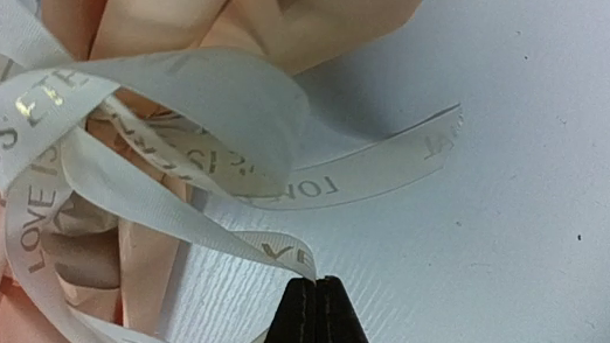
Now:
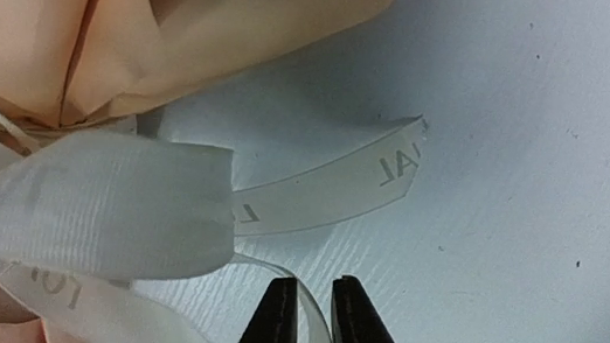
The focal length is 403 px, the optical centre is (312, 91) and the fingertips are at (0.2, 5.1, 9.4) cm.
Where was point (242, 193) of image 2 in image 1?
[318, 167]
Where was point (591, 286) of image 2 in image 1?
[593, 258]
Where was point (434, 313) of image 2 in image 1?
[456, 284]
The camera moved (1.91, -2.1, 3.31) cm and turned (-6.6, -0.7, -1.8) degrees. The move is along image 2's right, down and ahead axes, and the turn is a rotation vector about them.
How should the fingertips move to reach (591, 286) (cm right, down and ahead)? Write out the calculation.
Match in image 1: (593, 258)
Lens distortion: too large to triangulate
Depth by eye ≈ 16.2 cm
Right of the camera ≈ 14.9 cm
Down from the camera ≈ 10.4 cm
Offset = (right, down, depth) − fingertips = (14.9, 10.4, 16.2) − (0.2, 5.1, 9.4) = (14.7, 5.3, 6.8) cm
Between the fingers? no
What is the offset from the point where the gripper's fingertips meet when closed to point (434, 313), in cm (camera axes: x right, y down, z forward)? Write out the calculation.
Match in image 1: (456, 284)
Lens distortion: large, but it mostly cancels out here
Corrected for the turn = (456, 284) rotated by (6.6, 0.7, 1.8) degrees = (449, 235)
Disparity in y = 235 − 313 = -78 px
Pixels from centre = 235 − 91 = 144 px
Depth = (focal length × move down − pixels from centre × move ahead) ÷ disparity = (403 × (-2.1) − 144 × 3.31) ÷ (-78) = (-846.3 − 476.64) ÷ (-78) = -1322.94 ÷ (-78) = 17.0 cm
Right of the camera ≈ 5.9 cm
Down from the camera ≈ 10.8 cm
Offset = (right, down, depth) − fingertips = (5.9, 10.8, 17.0) − (0.2, 5.1, 9.4) = (5.7, 5.7, 7.6) cm
Between the fingers? no
